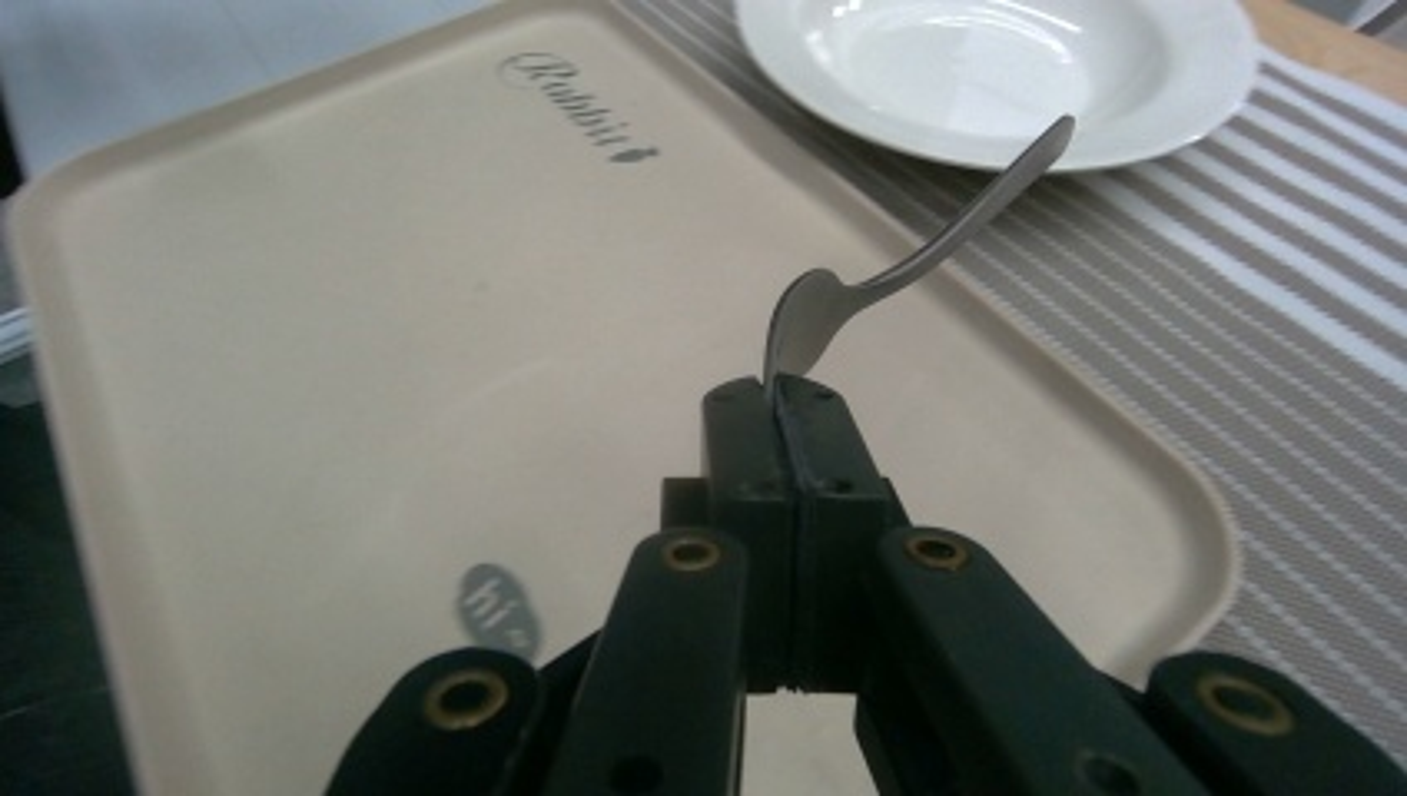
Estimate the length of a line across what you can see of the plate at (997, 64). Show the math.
True size ≈ 17.8 cm
Opposite edges: (781, 86), (1249, 86)
Size in pixels = 1249 − 781 = 468 px
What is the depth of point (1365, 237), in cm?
27.3
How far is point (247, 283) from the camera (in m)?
0.266
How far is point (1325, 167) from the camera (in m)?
0.295
